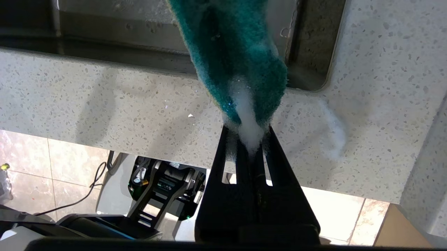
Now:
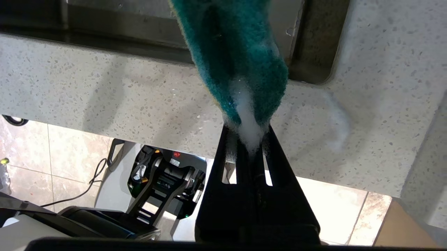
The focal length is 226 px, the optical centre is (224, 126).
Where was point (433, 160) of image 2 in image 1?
[433, 168]
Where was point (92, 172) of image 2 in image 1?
[92, 176]
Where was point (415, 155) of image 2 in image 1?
[414, 161]
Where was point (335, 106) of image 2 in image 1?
[332, 114]
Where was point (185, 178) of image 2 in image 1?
[186, 180]
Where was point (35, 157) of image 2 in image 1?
[35, 162]
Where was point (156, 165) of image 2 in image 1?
[156, 167]
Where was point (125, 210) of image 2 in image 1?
[126, 214]
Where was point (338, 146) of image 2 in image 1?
[335, 154]
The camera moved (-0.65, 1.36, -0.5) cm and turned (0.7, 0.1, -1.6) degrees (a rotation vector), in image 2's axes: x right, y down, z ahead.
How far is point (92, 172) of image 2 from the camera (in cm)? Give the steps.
Same point in image 1: (92, 176)
Lens distortion: small
Corrected for the turn = (92, 176) rotated by (-0.7, -0.1, 1.6) degrees = (90, 175)
Disparity in y = 175 - 172 = 3 px, too small to triangulate
Depth by eye ≈ 138.8 cm
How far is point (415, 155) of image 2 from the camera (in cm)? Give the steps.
Same point in image 1: (414, 161)
Lens distortion: small
Corrected for the turn = (414, 161) rotated by (-0.7, -0.1, 1.6) degrees = (413, 169)
Disparity in y = 169 - 155 = 14 px
Pixels from centre = 169 - 126 = 43 px
Depth = (focal length · move down - pixels from centre · move ahead) / disparity = (226 · 1.36 - 43 · (-0.5)) / 14 = (307.36 - (-21.5)) / 14 = 328.86 / 14 = 23.5 cm
